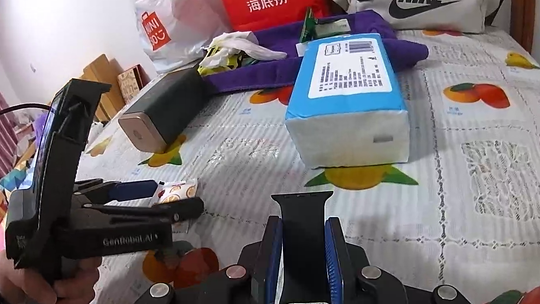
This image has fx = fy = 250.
Q1. Measure the width of the blue tissue pack from the image.
[A] 6 cm [B] 9 cm
A1. [B] 9 cm

Q2. farther from camera: the purple towel seen at x=278, y=73 or the blue tissue pack?
[A] the purple towel [B] the blue tissue pack
A2. [A] the purple towel

